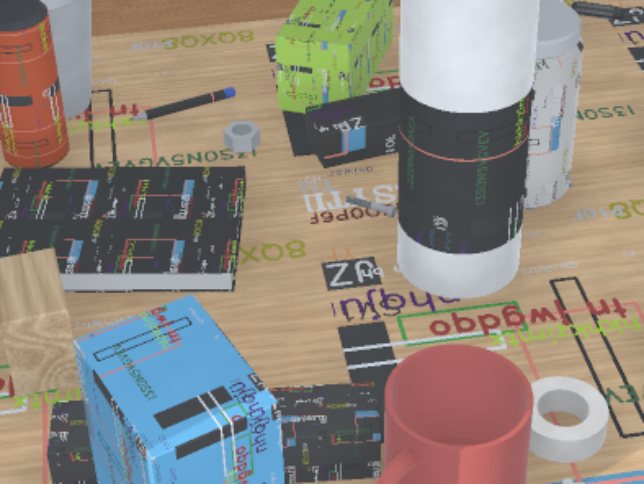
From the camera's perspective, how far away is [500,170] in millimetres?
903

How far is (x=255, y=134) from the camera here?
1110mm

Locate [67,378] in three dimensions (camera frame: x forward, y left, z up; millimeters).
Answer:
(901, 166, -89)

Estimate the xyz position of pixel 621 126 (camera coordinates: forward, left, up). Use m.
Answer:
(1.128, -0.247, 0.095)

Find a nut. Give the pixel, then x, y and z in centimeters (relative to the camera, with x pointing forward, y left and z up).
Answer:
(242, 136), at (110.6, 6.4, 8.5)

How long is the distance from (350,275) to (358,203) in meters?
0.08

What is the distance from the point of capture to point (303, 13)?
3.753ft

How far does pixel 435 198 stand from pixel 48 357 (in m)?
0.27

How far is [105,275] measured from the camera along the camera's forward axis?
0.97m

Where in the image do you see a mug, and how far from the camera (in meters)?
[453, 476], 0.761 meters

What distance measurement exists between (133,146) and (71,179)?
0.266 feet

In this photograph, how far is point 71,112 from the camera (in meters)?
1.15

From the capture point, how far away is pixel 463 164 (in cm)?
89.4

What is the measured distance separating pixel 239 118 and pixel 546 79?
0.29 metres

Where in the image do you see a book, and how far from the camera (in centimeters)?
[120,226], 101.0 centimeters

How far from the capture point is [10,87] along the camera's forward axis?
1046mm

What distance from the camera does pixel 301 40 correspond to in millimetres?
1110
